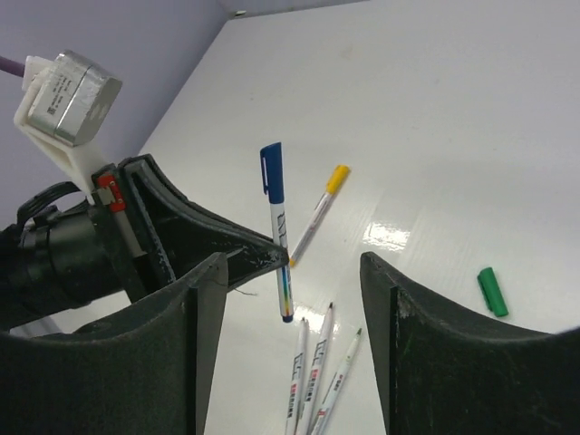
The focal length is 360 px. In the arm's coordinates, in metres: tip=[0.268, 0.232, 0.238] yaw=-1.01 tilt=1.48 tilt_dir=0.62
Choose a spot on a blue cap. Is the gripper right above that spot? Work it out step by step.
Blue cap: pixel (270, 154)
Going straight down, the gripper lands at: (415, 358)
Error right in the image ≈ -0.031 m
Error up in the image ≈ 0.094 m
Image right, in the arm's axes = (cos(yaw), sin(yaw)) = (cos(-1.01), sin(-1.01)) = (0.532, -0.847)
Image up, in the arm's axes = (-sin(yaw), cos(yaw)) = (0.847, 0.532)
Move = error right * image right + error up * image up = -0.031 * (0.532, -0.847) + 0.094 * (0.847, 0.532) = (0.063, 0.076) m
New position = tip + move = (0.268, 0.232) + (0.063, 0.076) = (0.331, 0.308) m
Distance to move = sqrt(0.063^2 + 0.076^2) = 0.099 m
Lined up (within 0.02 m)? 0.099 >= 0.02, so no
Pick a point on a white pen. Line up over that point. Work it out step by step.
White pen: pixel (323, 414)
Going straight down, the gripper lands at: (415, 358)
Error right in the image ≈ -0.089 m
Error up in the image ≈ -0.042 m
Image right, in the arm's axes = (cos(yaw), sin(yaw)) = (cos(-1.01), sin(-1.01)) = (0.532, -0.847)
Image up, in the arm's axes = (-sin(yaw), cos(yaw)) = (0.847, 0.532)
Move = error right * image right + error up * image up = -0.089 * (0.532, -0.847) + (-0.042) * (0.847, 0.532) = (-0.083, 0.053) m
New position = tip + move = (0.268, 0.232) + (-0.083, 0.053) = (0.185, 0.285) m
Distance to move = sqrt((-0.083)^2 + 0.053^2) = 0.098 m
Lined up before the move (within 0.02 m)? 0.098 >= 0.02, so no
